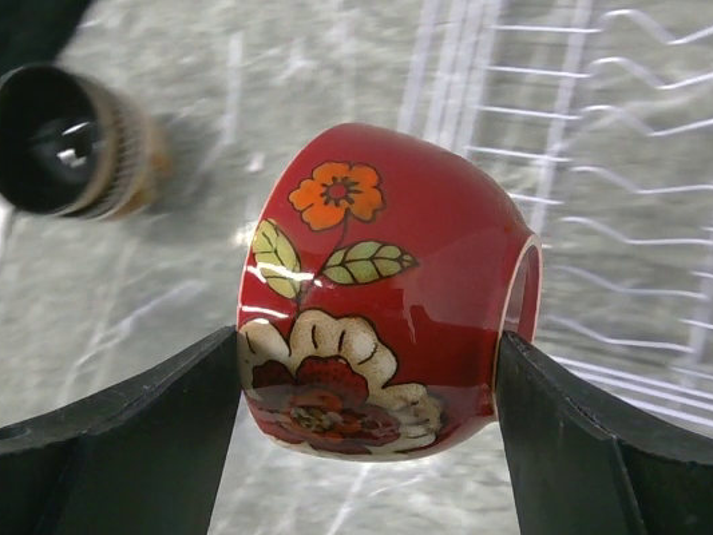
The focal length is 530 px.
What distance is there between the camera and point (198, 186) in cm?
47.5

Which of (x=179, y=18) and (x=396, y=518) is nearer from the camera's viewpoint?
(x=396, y=518)

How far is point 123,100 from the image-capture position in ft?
1.361

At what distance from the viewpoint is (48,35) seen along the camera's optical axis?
1.743 ft

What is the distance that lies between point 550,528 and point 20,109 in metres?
0.473

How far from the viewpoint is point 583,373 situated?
0.354m

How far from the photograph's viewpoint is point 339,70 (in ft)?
1.431

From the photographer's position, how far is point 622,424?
0.080 meters

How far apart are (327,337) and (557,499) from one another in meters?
0.063

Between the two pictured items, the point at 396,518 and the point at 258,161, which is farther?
the point at 258,161

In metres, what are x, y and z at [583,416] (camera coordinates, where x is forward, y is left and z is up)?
(0.083, -0.037, -0.024)

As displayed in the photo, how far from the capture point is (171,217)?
0.482m

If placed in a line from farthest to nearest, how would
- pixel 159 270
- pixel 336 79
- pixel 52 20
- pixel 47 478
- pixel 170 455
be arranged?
pixel 52 20
pixel 159 270
pixel 336 79
pixel 170 455
pixel 47 478

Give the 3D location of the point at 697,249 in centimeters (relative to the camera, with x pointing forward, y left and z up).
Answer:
(33.6, -22.7, 1.2)

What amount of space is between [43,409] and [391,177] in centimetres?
51.0

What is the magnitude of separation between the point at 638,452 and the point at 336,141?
11.7cm

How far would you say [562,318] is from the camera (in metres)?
0.362

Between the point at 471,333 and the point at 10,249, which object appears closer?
the point at 471,333

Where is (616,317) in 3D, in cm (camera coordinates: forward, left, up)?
(35.0, -17.8, -3.4)

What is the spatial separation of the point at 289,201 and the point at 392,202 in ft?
0.089

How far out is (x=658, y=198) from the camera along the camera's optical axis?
34.7 centimetres

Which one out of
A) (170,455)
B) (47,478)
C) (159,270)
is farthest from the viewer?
(159,270)

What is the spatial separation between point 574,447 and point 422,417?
58mm
